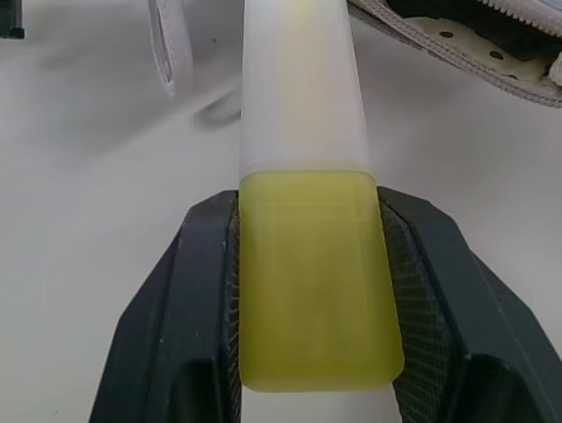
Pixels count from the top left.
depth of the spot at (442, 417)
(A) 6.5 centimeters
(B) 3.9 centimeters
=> (A) 6.5 centimeters
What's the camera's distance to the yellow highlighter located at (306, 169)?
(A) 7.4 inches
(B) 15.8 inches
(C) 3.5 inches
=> (C) 3.5 inches
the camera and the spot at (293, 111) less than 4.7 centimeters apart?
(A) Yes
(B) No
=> (B) No
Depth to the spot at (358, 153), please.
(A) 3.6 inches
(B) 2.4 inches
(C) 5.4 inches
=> (A) 3.6 inches
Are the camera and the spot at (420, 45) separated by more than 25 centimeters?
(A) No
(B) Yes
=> (A) No
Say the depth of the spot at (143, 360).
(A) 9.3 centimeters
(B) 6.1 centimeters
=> (B) 6.1 centimeters
